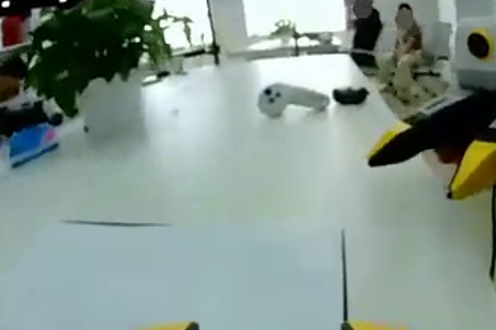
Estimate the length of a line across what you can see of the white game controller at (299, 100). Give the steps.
Physical span ≈ 13.1 cm
Edge pixels: (258, 100), (329, 100)
Span in pixels = 329 - 258 = 71 px
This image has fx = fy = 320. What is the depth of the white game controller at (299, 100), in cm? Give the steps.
Distance = focal length * physical span / span in pixels = 320 * 13.1 / 71 = 59.0 cm
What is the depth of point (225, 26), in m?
4.697
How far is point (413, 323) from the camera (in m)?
0.158
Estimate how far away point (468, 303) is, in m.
0.160
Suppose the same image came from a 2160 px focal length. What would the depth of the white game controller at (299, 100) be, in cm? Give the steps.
Distance = focal length * physical span / span in pixels = 2160 * 13.1 / 71 = 398.5 cm
